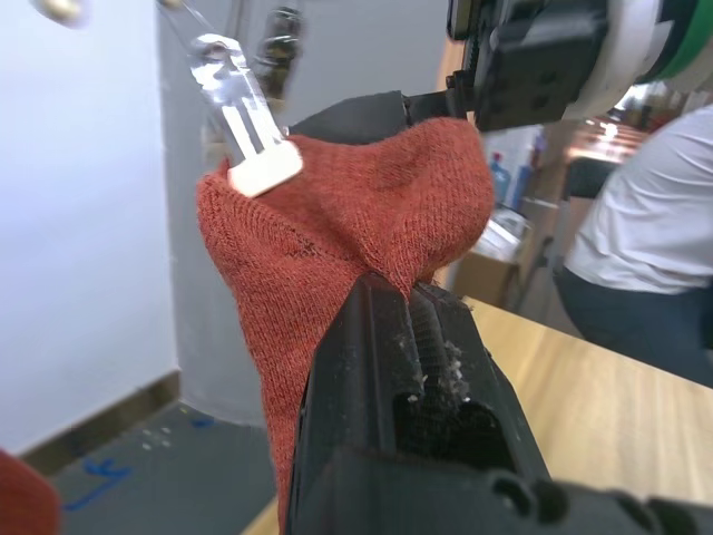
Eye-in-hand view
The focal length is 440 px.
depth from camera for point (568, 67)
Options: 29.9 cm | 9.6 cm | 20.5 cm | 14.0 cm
14.0 cm
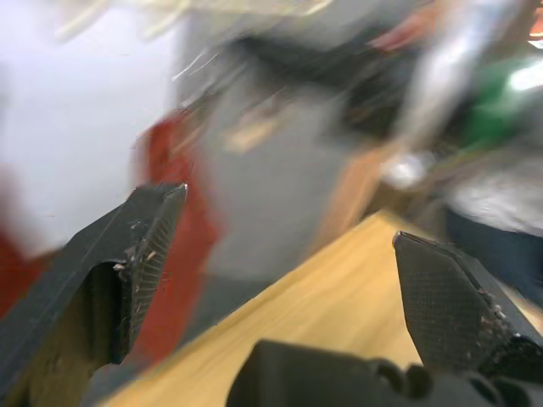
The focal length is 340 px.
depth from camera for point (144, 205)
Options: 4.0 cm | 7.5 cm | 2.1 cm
7.5 cm
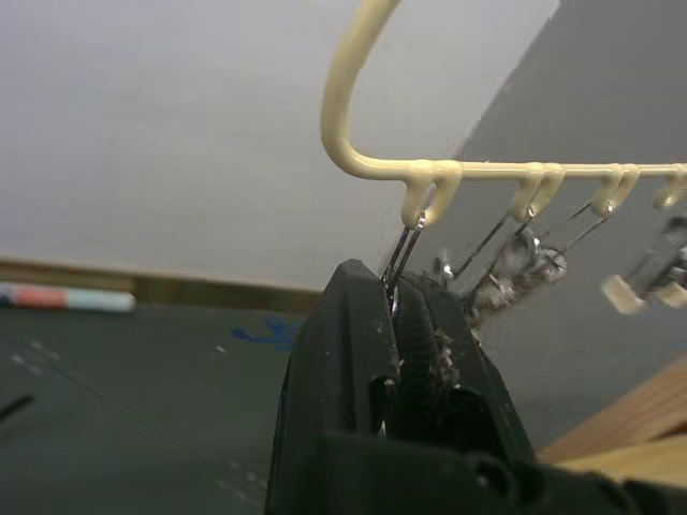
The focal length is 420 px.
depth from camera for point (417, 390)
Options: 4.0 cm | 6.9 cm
6.9 cm
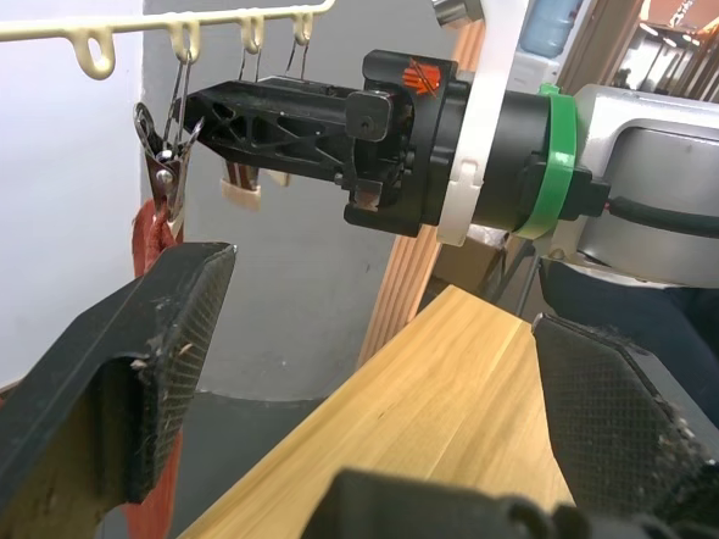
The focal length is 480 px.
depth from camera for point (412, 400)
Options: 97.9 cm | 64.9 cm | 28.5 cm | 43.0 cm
43.0 cm
